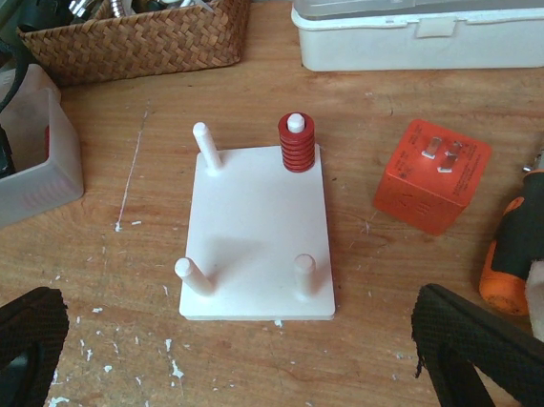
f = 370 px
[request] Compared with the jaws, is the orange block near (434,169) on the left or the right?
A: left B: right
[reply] B
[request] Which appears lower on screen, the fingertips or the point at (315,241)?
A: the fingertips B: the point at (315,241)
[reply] A
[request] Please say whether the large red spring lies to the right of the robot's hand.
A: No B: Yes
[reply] B
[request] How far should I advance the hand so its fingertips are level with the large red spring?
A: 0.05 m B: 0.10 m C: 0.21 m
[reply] C
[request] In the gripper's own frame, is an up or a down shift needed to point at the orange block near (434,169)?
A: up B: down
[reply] B
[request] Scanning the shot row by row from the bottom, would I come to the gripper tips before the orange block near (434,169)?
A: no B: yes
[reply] B
